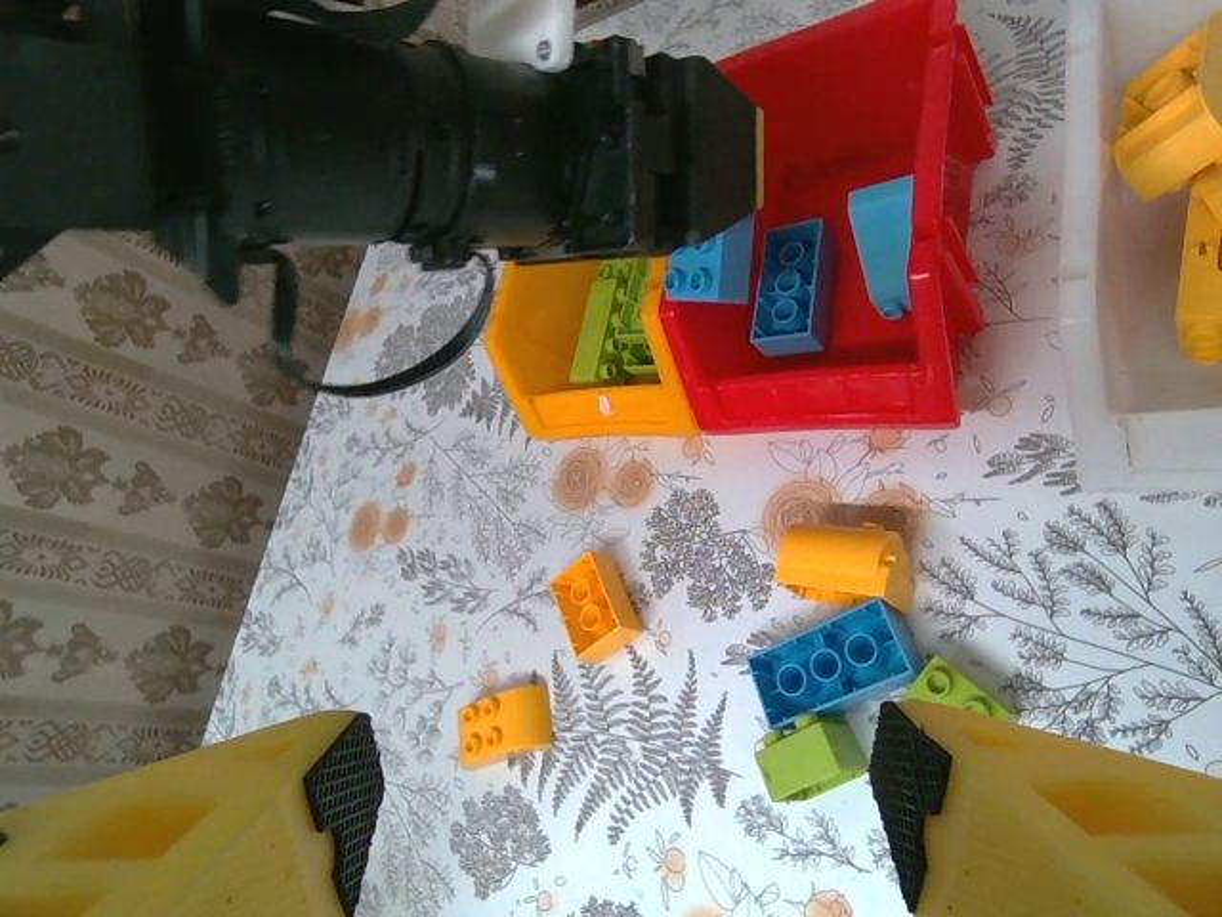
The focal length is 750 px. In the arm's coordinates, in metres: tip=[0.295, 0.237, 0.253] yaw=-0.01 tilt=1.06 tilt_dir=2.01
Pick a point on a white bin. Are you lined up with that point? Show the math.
White bin: at (1121, 383)
Where the gripper would land, going straight down: (1037, 790)
Error right in the picture ~ 0.066 m
Error up in the picture ~ 0.129 m
Picture right, in the arm's axes = (cos(yaw), sin(yaw)) = (cos(-0.01), sin(-0.01)) = (1.000, -0.010)
Picture up, in the arm's axes = (-sin(yaw), cos(yaw)) = (0.010, 1.000)
Move = error right * picture right + error up * picture up = 0.066 * (1.000, -0.010) + 0.129 * (0.010, 1.000) = (0.067, 0.128) m
Target = tip + move = (0.295, 0.237) + (0.067, 0.128) = (0.362, 0.365) m
Length of the move = sqrt(0.067**2 + 0.128**2) = 0.144 m
Lined up (within 0.02 m)? 0.144 >= 0.02, so no
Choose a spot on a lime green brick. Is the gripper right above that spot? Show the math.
Lime green brick: at (804, 763)
Where the gripper would land, going straight down: (1037, 790)
Error right in the picture ~ -0.072 m
Error up in the picture ~ 0.012 m
Picture right, in the arm's axes = (cos(yaw), sin(yaw)) = (cos(-0.01), sin(-0.01)) = (1.000, -0.010)
Picture up, in the arm's axes = (-sin(yaw), cos(yaw)) = (0.010, 1.000)
Move = error right * picture right + error up * picture up = -0.072 * (1.000, -0.010) + 0.012 * (0.010, 1.000) = (-0.072, 0.013) m
Target = tip + move = (0.295, 0.237) + (-0.072, 0.013) = (0.223, 0.250) m
Length of the move = sqrt((-0.072)**2 + 0.013**2) = 0.073 m
Lined up (within 0.02 m)? 0.073 >= 0.02, so no
